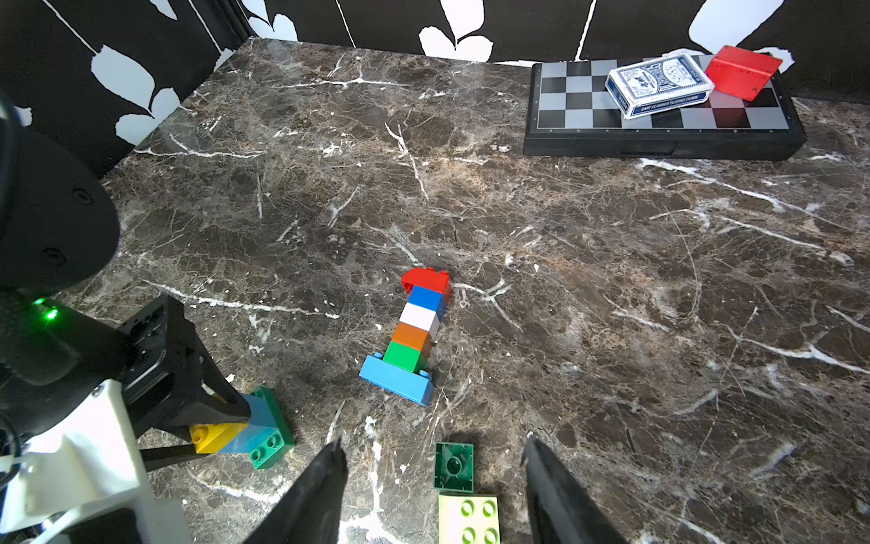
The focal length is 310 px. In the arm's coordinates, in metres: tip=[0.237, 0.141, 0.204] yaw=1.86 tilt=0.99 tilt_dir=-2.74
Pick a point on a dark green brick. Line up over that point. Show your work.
Dark green brick: at (453, 465)
Going straight down, the gripper lands at: (467, 462)
Gap right in the picture ≈ -0.011 m
Gap up in the picture ≈ -0.002 m
Picture right, in the arm's axes = (cos(yaw), sin(yaw)) = (cos(1.86), sin(1.86)) = (-0.285, 0.958)
Picture up, in the arm's axes = (-sin(yaw), cos(yaw)) = (-0.958, -0.285)
Move = gap right × picture right + gap up × picture up = -0.011 × (-0.285, 0.958) + (-0.002) × (-0.958, -0.285) = (0.005, -0.010) m
Goal = tip + move = (0.237, 0.141) + (0.005, -0.010) = (0.242, 0.131) m
Length of the move = √(0.005² + (-0.010)²) = 0.011 m
Lined up to begin with (within 0.02 m)? 0.011 < 0.02, so yes
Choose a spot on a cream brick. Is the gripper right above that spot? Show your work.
Cream brick: at (469, 519)
Going straight down, the gripper lands at: (467, 462)
Gap right in the picture ≈ 0.001 m
Gap up in the picture ≈ -0.036 m
Picture right, in the arm's axes = (cos(yaw), sin(yaw)) = (cos(1.86), sin(1.86)) = (-0.285, 0.958)
Picture up, in the arm's axes = (-sin(yaw), cos(yaw)) = (-0.958, -0.285)
Move = gap right × picture right + gap up × picture up = 0.001 × (-0.285, 0.958) + (-0.036) × (-0.958, -0.285) = (0.034, 0.011) m
Goal = tip + move = (0.237, 0.141) + (0.034, 0.011) = (0.271, 0.152) m
Length of the move = √(0.034² + 0.011²) = 0.036 m
Lined up (within 0.02 m)? 0.036 ≥ 0.02, so no
